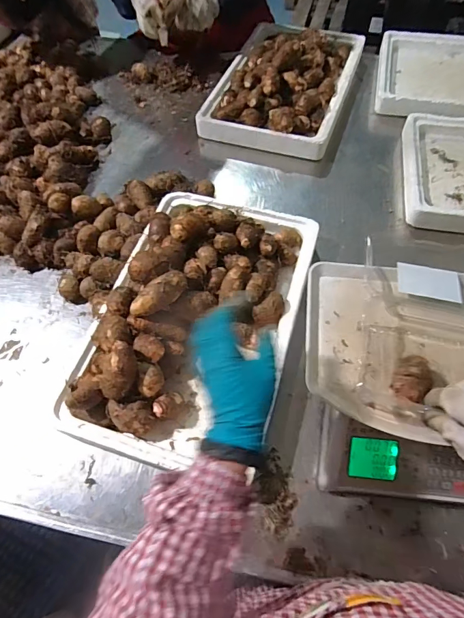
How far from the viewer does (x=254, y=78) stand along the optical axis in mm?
878

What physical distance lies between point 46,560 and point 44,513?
0.887 meters

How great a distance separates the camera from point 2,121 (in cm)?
93.0

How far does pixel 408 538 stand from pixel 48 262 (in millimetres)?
705

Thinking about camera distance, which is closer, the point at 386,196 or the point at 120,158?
the point at 386,196

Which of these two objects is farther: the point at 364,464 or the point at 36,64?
the point at 36,64

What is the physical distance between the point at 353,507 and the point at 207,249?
0.416m

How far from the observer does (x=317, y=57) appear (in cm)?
91.2

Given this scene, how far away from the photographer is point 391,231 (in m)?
0.751

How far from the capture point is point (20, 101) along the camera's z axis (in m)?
0.961

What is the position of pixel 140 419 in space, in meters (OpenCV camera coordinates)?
(-0.121, 0.146, 0.508)

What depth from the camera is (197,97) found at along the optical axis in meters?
0.992

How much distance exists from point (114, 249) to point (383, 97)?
72.8cm

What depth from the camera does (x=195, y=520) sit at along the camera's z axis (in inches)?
11.50

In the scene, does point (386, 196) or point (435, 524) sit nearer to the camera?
point (435, 524)

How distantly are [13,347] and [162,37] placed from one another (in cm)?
80.3

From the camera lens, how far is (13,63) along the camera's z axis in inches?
41.05

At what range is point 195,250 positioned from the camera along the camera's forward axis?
0.598 meters

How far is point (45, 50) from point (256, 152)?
748mm

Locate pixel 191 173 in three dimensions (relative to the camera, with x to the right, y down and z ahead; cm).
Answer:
(-8.9, -29.6, 84.0)

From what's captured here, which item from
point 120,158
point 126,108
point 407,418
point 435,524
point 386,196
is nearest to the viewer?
point 407,418

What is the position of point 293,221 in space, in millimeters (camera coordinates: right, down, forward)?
(112, -160, 701)

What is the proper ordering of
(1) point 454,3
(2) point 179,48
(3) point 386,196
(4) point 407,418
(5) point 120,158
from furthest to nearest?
(1) point 454,3, (2) point 179,48, (5) point 120,158, (3) point 386,196, (4) point 407,418
